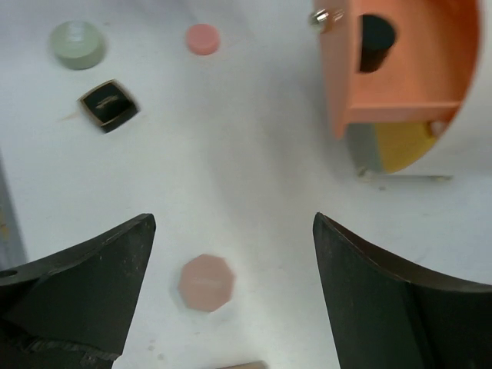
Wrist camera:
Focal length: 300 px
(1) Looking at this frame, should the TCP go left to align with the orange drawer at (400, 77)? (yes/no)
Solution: No.
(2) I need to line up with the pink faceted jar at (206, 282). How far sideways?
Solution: 4.1 cm left.
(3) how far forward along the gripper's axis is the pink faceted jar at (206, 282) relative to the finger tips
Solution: 5.7 cm.
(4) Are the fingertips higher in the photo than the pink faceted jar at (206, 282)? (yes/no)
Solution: Yes.
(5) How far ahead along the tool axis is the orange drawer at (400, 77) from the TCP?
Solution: 18.8 cm.
